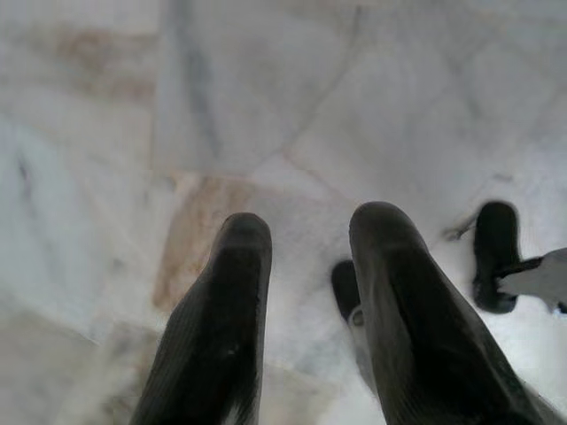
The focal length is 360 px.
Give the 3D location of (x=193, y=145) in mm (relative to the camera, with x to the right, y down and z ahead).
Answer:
(-168, -119, 650)

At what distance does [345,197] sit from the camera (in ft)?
2.09

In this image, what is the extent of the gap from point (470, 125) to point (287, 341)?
50.3cm

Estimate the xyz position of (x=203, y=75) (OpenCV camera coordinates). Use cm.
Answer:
(-14.9, -24.5, 64.6)

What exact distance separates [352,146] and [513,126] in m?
0.28

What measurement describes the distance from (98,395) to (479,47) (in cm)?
94.3

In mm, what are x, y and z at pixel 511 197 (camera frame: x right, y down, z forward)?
(395, -24, 627)

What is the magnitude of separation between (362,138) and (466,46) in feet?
0.79

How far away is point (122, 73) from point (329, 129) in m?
0.39

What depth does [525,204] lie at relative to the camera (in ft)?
2.06

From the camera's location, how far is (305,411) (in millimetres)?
658

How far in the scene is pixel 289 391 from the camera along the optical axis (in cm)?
65.7

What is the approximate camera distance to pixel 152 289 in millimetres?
665

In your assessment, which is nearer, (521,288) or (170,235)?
(521,288)

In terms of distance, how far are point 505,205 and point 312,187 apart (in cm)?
33.8

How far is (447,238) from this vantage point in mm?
633

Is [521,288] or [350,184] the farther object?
[350,184]

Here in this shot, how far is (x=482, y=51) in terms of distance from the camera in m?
0.62

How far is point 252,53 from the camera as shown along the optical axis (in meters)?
0.64

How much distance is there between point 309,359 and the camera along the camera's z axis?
0.65 metres
